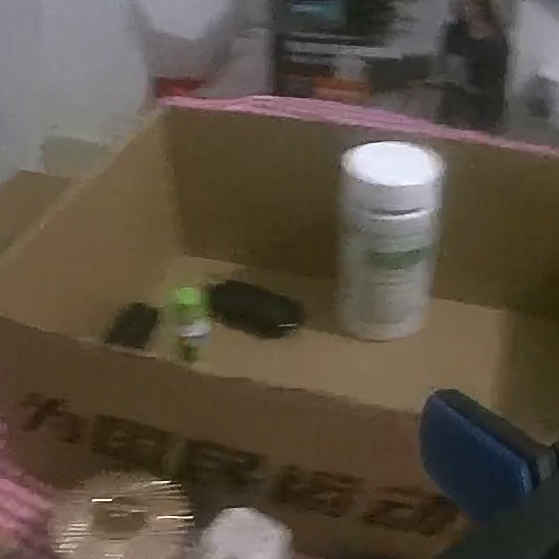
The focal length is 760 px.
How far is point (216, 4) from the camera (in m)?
1.844
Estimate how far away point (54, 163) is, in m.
1.631
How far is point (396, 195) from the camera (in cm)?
37.2
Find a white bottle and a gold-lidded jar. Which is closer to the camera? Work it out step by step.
White bottle: pixel (387, 180), depth ≈ 37.3 cm
Gold-lidded jar: pixel (120, 527), depth ≈ 28.2 cm
Compare the depths: 28.2 < 37.3
Answer: gold-lidded jar
